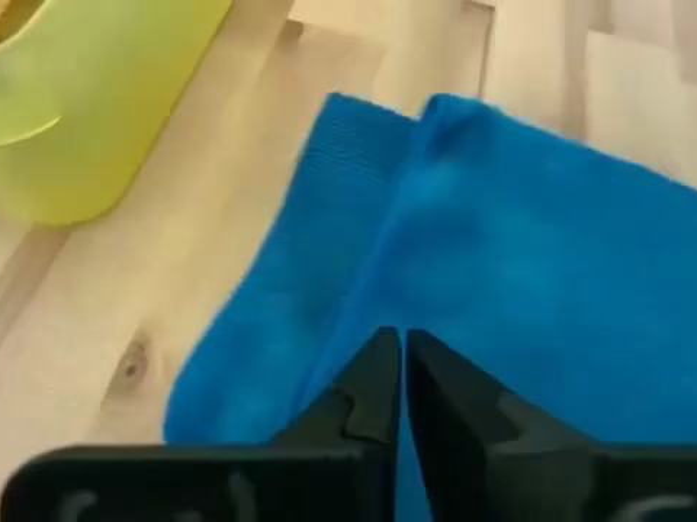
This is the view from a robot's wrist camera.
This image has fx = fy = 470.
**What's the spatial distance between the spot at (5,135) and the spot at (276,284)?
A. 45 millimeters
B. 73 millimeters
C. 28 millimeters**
B

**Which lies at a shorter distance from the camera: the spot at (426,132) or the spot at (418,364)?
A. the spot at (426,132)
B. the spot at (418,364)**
B

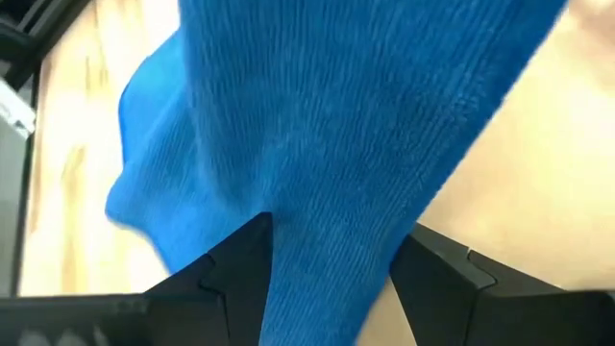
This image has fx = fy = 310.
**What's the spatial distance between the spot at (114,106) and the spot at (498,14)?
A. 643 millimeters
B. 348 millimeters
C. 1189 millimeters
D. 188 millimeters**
D

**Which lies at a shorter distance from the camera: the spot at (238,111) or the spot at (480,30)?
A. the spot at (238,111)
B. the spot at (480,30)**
B

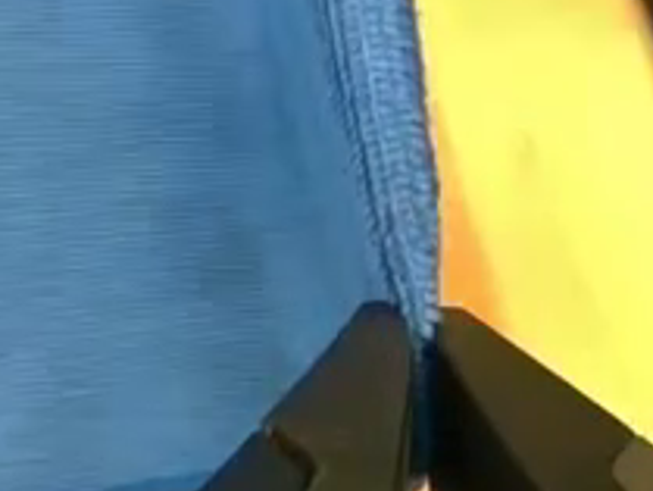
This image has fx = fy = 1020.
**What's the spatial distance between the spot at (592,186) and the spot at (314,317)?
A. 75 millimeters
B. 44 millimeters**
A

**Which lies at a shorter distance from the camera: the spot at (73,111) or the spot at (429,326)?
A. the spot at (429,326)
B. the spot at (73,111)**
A

